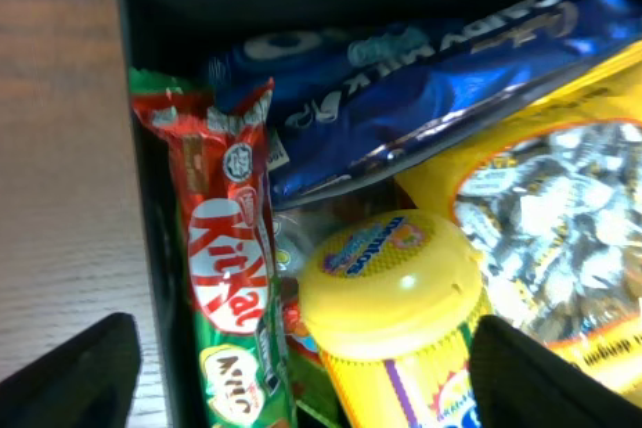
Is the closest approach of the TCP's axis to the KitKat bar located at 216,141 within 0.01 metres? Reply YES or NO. NO
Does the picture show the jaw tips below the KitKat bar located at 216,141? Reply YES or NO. YES
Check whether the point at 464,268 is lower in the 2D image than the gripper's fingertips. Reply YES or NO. NO
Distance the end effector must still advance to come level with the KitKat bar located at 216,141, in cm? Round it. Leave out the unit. 3
